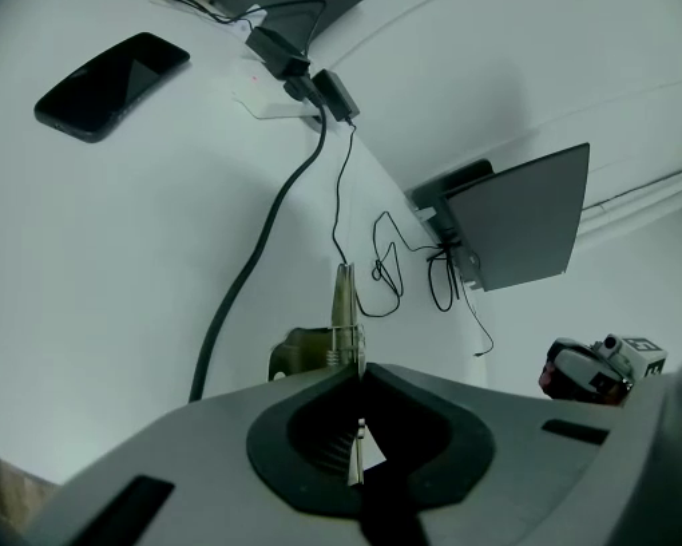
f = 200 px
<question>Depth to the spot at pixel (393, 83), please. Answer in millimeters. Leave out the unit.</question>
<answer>358</answer>
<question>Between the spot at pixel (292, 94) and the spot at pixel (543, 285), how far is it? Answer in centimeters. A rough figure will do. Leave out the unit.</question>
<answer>139</answer>
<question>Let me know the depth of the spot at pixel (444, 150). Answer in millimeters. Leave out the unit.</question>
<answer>489</answer>
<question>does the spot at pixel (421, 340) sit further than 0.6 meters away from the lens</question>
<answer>No</answer>
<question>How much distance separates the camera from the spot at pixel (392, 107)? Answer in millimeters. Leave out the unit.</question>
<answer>411</answer>
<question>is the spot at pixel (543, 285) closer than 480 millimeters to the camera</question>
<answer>No</answer>
